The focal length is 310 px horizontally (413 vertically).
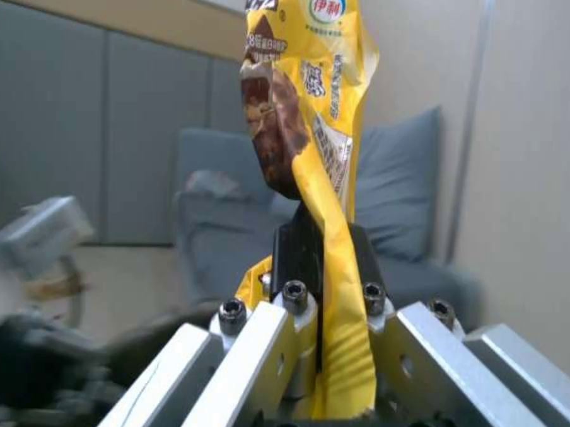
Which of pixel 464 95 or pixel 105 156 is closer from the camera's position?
pixel 464 95

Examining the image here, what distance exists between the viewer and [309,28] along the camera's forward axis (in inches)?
5.41

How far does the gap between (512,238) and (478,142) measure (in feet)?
0.72

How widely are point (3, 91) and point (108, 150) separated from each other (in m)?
0.45

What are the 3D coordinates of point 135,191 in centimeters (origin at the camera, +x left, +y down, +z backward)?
(81.5, -9.1, -168.8)

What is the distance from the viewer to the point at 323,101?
137 mm

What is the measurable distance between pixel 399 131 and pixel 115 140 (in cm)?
140.0

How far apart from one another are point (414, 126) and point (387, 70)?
245 mm

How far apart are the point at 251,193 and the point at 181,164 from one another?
0.39 meters

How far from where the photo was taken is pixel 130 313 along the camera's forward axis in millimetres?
1103

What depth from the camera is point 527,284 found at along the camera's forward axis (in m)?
0.77

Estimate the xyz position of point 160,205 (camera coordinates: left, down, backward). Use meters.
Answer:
(0.702, -0.033, -1.748)

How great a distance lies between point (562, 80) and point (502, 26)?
0.19 m

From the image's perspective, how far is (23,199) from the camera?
1.51 m

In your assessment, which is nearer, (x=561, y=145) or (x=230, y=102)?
(x=561, y=145)

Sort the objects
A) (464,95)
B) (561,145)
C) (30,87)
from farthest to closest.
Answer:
(30,87) > (464,95) > (561,145)

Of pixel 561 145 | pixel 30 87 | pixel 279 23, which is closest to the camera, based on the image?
pixel 279 23

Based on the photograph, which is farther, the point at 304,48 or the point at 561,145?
the point at 561,145

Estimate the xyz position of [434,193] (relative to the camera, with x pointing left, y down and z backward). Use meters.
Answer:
(-0.493, -0.051, -1.009)

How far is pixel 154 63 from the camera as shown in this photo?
1647 mm

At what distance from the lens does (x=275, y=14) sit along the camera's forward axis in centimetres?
13.6

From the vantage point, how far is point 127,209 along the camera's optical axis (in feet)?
5.53

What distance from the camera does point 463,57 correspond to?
90.3 centimetres
